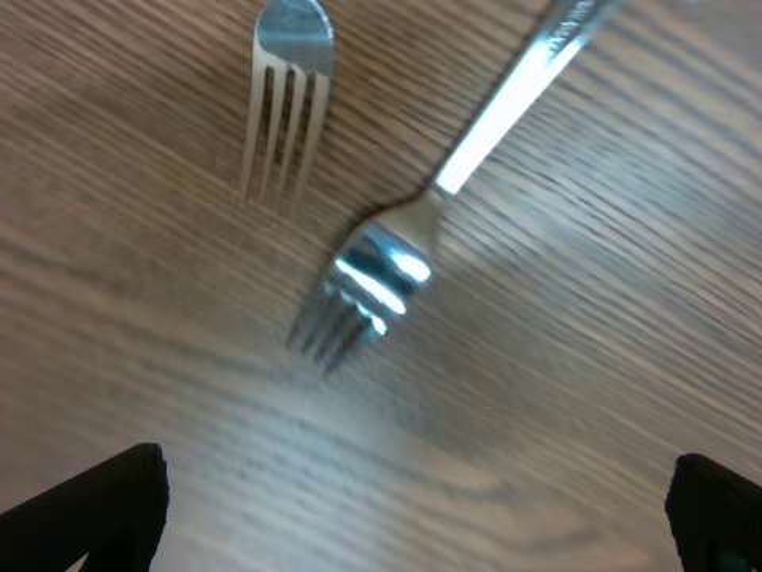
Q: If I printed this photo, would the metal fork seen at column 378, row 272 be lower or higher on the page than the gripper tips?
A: higher
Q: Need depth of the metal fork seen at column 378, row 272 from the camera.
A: 17.2 cm
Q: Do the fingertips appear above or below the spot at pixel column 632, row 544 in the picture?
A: above
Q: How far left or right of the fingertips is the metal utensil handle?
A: 4.5 cm right
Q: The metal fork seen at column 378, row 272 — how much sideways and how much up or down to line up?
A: 1.3 cm left, 0.1 cm up
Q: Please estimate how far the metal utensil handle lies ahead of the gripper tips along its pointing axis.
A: 10.5 cm
